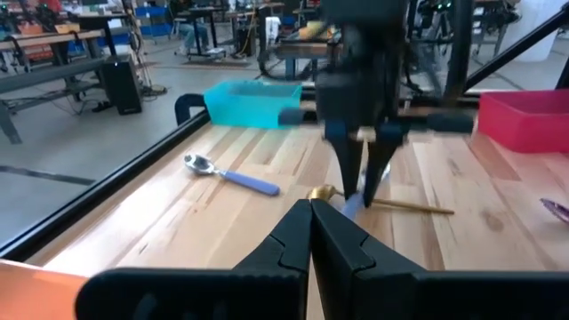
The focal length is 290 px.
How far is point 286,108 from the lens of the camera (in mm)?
314

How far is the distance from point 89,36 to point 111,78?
63.7cm

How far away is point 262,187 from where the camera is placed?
38.9 cm

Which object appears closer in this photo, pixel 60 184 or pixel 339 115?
pixel 339 115

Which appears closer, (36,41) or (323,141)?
(323,141)

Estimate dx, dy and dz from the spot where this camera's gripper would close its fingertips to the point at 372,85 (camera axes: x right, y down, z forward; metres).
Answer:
(0.057, -0.079, 0.114)

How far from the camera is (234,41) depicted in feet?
17.172

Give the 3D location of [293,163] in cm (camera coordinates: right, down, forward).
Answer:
(1.2, 0.1, 45.6)

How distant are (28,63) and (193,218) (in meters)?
4.073

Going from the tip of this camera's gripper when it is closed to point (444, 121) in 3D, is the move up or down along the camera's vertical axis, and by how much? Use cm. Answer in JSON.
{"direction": "up", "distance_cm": 5.3}

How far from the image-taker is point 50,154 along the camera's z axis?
2.394 meters

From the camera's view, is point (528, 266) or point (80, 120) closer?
point (528, 266)

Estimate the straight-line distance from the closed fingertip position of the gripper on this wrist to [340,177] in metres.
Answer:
0.313

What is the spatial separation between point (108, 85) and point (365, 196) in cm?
353.9

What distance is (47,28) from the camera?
3074 millimetres

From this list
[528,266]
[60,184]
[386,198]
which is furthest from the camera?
[60,184]

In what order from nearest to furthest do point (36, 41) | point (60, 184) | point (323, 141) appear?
point (323, 141)
point (60, 184)
point (36, 41)

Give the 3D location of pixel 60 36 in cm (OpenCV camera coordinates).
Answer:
(-234.2, -130.1, 294.6)

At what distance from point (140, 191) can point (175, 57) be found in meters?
5.651

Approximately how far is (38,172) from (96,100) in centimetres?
173.7

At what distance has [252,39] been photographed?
509.2 cm

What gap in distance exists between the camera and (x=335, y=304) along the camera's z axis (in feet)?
0.238

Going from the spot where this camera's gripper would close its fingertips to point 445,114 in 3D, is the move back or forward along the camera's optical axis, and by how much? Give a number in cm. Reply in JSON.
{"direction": "forward", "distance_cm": 12.5}

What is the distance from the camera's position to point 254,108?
565 mm

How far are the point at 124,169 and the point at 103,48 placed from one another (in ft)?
13.295

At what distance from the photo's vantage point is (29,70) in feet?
10.000

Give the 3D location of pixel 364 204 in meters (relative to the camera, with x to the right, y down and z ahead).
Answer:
(0.083, 0.044, 0.305)
